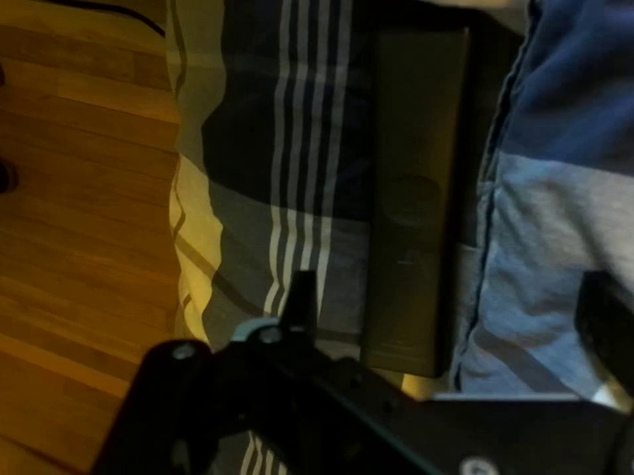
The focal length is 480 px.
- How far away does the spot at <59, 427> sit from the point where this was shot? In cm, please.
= 148.9
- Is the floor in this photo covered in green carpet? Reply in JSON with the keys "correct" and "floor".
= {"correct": false, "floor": "bare brown wood"}
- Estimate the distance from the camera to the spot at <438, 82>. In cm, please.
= 22.0
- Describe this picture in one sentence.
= A dark, slim rectangular object lies on plaid fabric in blue, grey, white and yellow, with a wooden floor to the left and black gripper parts in the foreground.
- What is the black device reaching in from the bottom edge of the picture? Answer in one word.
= Gripper
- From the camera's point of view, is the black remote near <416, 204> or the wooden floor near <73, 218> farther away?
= wooden floor
